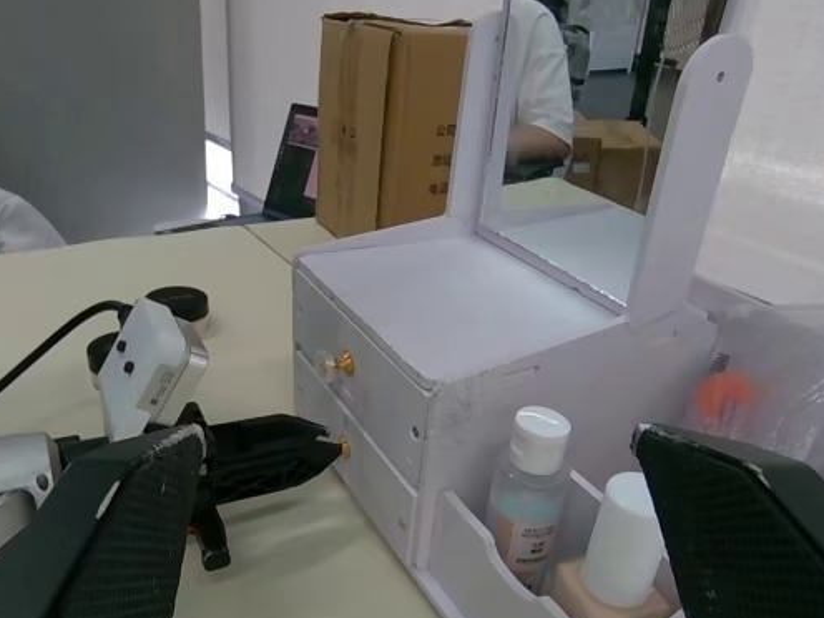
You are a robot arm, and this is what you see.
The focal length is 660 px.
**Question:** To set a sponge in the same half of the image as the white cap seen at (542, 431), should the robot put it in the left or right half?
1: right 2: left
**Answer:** 1

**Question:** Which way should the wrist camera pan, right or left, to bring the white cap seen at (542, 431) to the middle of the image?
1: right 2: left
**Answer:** 1

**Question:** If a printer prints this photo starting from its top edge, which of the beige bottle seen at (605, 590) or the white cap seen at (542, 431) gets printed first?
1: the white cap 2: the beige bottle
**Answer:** 1

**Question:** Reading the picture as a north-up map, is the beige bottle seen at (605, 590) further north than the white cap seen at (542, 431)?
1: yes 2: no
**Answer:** 2

